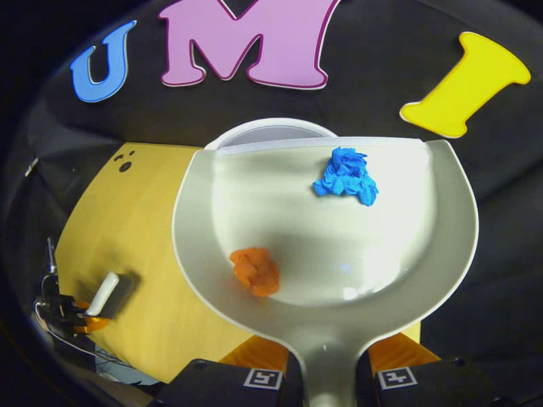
(1) Relative to the white dustpan at pixel (326, 256), how far back does the desktop at pixel (141, 243) sit? [meters] Number only.
Solution: 0.187
(2) Range to the crumpled orange scrap at pixel (255, 271)? [meters] Number only.
Solution: 0.149
(3) What's the range from the camera to the crumpled blue scrap at pixel (346, 174)? [meters] Number only.
Solution: 0.155
(4) Say whether pixel (380, 123) is located less than 0.59m from the camera that shot this.
Solution: Yes
